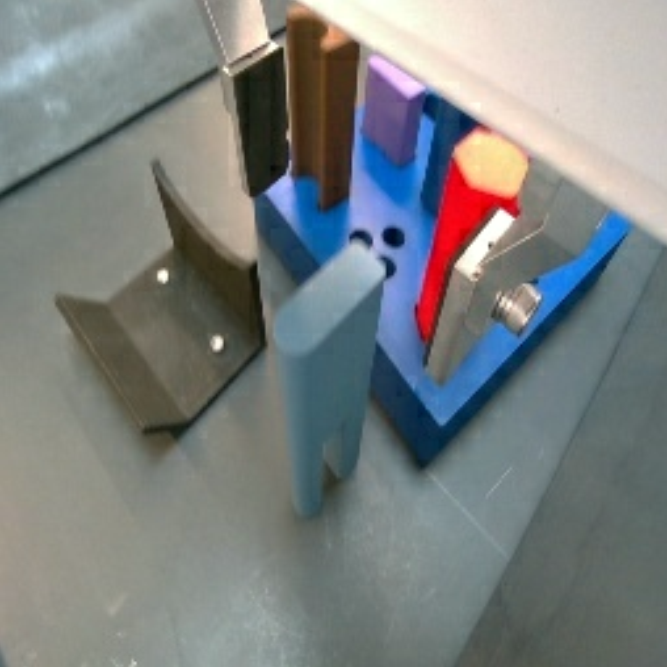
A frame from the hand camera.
Depth comparison of the point at (95, 74) and the point at (363, 182): the farther is the point at (95, 74).
Depth comparison of the point at (371, 516) and the point at (177, 287): the farther is the point at (177, 287).
Depth comparison of the point at (64, 229) and the point at (450, 513): the farther is the point at (64, 229).
Between the point at (64, 229) and the point at (371, 516), the distance is 0.347 m.
